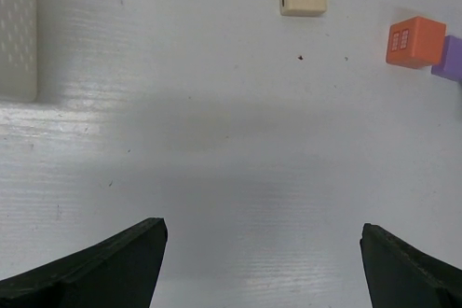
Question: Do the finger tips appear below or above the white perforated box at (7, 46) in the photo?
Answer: Below.

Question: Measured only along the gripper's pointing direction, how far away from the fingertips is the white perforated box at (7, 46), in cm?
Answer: Approximately 6.6cm.

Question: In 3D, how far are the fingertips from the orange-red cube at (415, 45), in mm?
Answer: Approximately 200mm.

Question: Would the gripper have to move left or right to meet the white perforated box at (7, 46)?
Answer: Left.

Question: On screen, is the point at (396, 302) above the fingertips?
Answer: No.

